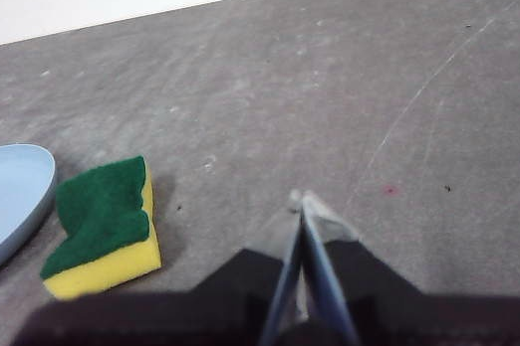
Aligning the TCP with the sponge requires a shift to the left.
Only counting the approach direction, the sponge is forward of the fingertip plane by thirteen centimetres.
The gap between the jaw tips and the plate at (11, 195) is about thirty-seven centimetres.
